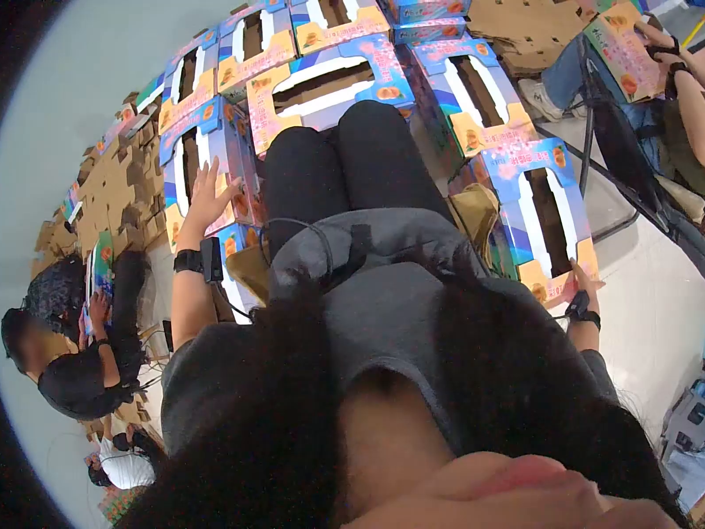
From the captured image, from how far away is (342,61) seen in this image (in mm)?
534

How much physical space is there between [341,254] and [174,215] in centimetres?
52.6

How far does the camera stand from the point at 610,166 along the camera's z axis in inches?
18.99

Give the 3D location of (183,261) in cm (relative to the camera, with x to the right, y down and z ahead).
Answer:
(-27.7, -0.4, 37.7)

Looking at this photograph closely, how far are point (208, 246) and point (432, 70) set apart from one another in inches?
27.64

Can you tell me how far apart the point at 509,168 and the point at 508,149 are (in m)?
0.048

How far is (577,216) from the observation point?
0.474 m

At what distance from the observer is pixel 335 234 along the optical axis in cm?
42.6

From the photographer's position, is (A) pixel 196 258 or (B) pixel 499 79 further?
(B) pixel 499 79

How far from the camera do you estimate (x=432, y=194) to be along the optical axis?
461 mm

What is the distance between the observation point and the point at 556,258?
1.640ft

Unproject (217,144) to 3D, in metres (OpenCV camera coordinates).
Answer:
(-0.375, -0.314, 0.612)

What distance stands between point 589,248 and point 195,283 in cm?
83.6

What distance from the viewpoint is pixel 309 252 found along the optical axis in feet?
1.413

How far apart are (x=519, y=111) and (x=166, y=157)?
1021 mm

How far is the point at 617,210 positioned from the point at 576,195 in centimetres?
74.0

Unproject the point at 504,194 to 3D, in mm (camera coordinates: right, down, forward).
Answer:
(321, -152, 500)

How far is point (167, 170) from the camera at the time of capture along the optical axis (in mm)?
624

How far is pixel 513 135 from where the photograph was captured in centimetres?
56.6
